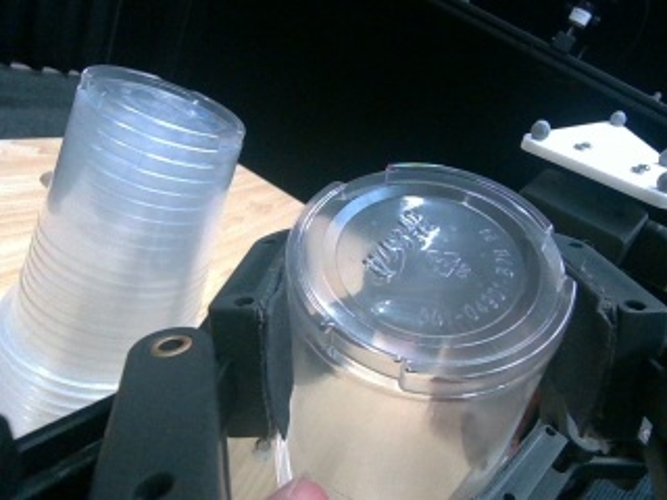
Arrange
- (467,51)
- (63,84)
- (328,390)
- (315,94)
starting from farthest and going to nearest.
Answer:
1. (63,84)
2. (315,94)
3. (467,51)
4. (328,390)

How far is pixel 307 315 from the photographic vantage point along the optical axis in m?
0.08

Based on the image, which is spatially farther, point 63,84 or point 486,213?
point 63,84

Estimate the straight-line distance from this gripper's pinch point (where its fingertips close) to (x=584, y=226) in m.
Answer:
0.09

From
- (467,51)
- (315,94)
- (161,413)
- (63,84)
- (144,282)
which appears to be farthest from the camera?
(63,84)

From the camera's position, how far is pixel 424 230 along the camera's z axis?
0.09 m

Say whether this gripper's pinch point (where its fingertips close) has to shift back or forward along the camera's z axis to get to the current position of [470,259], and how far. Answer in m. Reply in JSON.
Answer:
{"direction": "back", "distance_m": 0.024}

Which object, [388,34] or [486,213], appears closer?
[486,213]

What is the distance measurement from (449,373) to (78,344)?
13.3 cm

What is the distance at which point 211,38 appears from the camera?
1215 millimetres

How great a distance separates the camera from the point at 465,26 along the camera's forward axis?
0.90m

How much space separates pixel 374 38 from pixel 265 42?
0.968 ft

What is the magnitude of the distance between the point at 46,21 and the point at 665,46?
7.885 feet

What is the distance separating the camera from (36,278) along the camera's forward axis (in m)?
0.15

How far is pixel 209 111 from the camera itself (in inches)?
6.31

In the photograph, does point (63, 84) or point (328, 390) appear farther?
point (63, 84)

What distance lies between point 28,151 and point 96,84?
1.280 feet

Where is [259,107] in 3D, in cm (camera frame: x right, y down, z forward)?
(-18.8, -36.7, 118.6)

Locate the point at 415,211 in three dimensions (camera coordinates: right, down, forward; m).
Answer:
(0.018, -0.008, 0.098)

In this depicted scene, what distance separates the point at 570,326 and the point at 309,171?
1.09 metres

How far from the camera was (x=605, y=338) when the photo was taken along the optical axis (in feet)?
0.23

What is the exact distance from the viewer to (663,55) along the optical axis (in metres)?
0.86

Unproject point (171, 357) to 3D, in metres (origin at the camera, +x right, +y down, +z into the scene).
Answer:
(-0.024, 0.016, 0.070)

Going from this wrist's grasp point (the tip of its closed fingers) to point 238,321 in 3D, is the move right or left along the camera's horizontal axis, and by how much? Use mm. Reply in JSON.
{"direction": "left", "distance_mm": 35}

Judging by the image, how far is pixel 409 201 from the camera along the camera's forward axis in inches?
3.93

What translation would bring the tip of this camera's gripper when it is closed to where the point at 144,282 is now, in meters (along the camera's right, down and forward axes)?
(-0.082, 0.003, 0.043)
